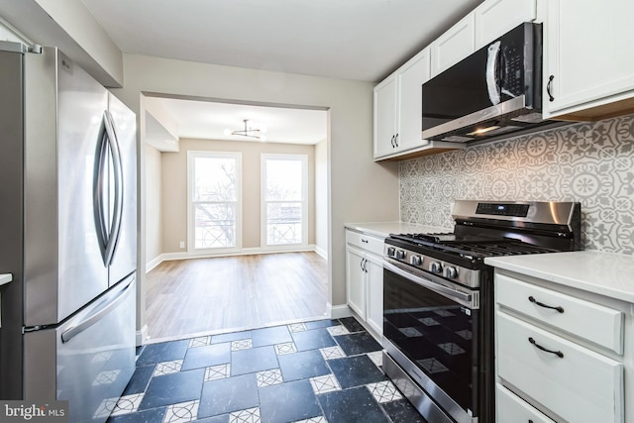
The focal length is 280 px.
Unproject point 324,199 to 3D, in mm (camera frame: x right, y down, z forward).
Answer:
(157, -251, 6012)

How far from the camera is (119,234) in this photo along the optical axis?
5.40ft

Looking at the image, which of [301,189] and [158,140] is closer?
[158,140]

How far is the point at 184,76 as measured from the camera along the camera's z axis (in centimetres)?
250

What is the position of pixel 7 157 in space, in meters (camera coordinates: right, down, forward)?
(-1.19, -0.21, 1.10)

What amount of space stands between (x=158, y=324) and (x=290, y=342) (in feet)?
4.48

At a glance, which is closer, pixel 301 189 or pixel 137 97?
pixel 137 97

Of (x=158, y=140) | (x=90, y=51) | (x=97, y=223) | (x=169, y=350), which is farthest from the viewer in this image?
(x=158, y=140)

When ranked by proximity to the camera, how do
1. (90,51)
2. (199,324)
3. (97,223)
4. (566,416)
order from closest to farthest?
(566,416)
(97,223)
(90,51)
(199,324)

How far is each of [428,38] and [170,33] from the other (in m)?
1.93

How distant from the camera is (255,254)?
244 inches

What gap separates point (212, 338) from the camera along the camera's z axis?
8.16 feet

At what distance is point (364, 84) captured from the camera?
296 centimetres

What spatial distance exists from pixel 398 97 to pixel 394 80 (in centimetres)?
18

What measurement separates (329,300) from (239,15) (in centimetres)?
255

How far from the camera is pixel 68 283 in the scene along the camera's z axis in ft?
4.04

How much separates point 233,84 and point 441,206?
85.5 inches

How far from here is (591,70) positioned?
113 cm

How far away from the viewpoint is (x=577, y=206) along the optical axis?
4.72ft

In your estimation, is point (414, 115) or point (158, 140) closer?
point (414, 115)

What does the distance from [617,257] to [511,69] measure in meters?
0.99

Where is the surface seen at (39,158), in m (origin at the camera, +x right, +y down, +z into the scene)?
(-1.11, -0.21, 1.14)

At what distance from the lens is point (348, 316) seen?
9.62 ft
